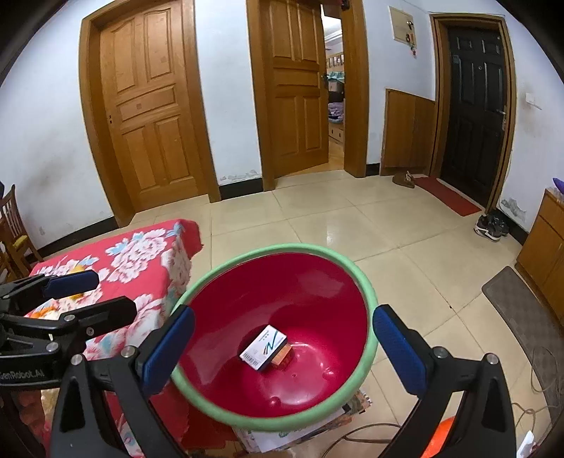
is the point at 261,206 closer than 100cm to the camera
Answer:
No.
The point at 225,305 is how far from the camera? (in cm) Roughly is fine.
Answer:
33cm from the camera.
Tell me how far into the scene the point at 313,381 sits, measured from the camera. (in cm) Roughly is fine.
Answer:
Looks like 36cm.
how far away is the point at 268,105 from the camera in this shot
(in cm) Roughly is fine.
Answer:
142cm.
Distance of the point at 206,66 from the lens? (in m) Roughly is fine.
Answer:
Somewhere near 1.02m.
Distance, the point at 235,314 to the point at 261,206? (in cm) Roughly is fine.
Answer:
About 125cm.
